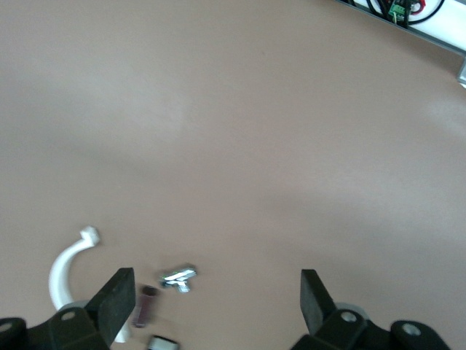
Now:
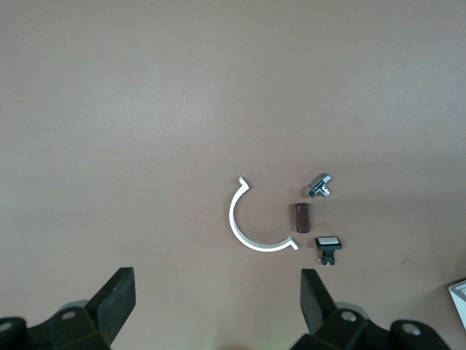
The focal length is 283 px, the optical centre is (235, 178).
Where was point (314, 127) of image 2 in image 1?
[200, 207]
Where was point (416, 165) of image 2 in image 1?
[297, 298]
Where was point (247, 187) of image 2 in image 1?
[92, 244]
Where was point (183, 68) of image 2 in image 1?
[75, 71]
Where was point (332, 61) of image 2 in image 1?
[248, 141]
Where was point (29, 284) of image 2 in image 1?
out of view
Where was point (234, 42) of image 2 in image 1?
[146, 69]
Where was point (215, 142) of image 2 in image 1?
[78, 173]
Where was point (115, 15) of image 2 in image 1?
out of view
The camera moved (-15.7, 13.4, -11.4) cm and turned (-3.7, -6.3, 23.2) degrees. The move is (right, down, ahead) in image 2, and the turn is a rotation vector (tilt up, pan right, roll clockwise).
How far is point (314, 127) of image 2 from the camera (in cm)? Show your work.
Match in image 1: (200, 207)
Lens distortion: small
With the camera's turn undone = (200, 207) rotated by (3.7, 6.3, -23.2) degrees = (241, 194)
Shift in x = 241 - 314 = -73 px
Pixels from centre = 241 - 235 = 6 px
Depth = (focal length * move right - pixels from centre * move ahead) / shift = (283 * (-15.7) - 6 * (-11.4)) / (-73) = (-4443.1 - (-68.4)) / (-73) = -4374.7 / (-73) = 59.9 cm
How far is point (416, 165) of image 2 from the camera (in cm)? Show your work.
Match in image 1: (297, 298)
Lens distortion: small
With the camera's turn undone = (297, 298) rotated by (3.7, 6.3, -23.2) degrees = (368, 241)
Shift in y = 241 - 165 = 76 px
Pixels from centre = 241 - 178 = 63 px
Depth = (focal length * move down - pixels from centre * move ahead) / shift = (283 * 13.4 - 63 * (-11.4)) / 76 = (3792.2 - (-718.2)) / 76 = 4510.4 / 76 = 59.3 cm
